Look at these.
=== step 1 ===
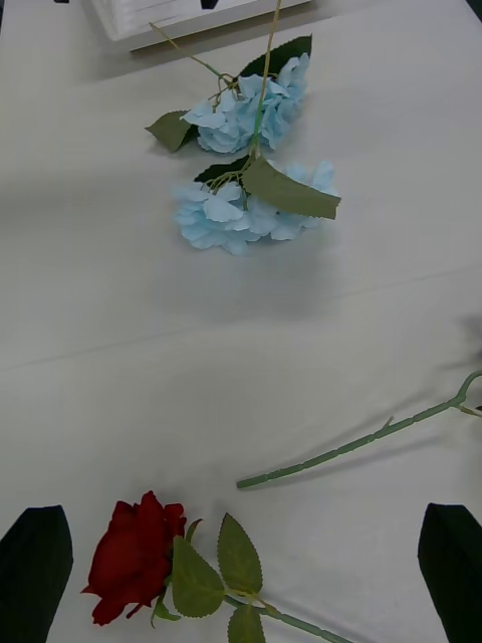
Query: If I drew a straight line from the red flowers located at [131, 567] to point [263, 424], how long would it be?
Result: around 15.4 cm
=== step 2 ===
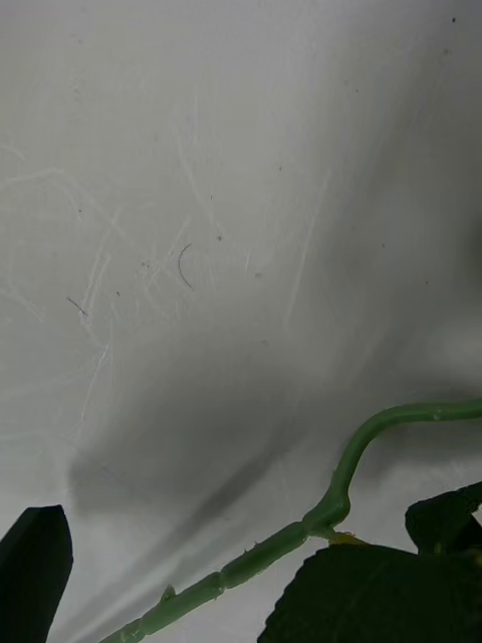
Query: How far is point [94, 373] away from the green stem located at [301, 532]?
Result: around 7.9 cm
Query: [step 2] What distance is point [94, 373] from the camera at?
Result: around 9.9 cm
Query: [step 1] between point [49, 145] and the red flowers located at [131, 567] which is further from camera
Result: point [49, 145]
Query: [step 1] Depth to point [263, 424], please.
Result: around 36.4 cm
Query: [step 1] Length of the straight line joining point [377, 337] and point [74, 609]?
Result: around 35.7 cm
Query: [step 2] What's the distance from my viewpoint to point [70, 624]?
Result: around 13.2 cm
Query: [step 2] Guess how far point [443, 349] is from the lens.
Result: around 10.1 cm
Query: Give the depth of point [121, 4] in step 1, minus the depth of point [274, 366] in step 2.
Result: 56.1 cm
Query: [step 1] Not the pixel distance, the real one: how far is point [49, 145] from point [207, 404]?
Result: around 45.3 cm
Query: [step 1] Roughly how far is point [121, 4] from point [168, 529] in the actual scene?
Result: around 80.0 cm
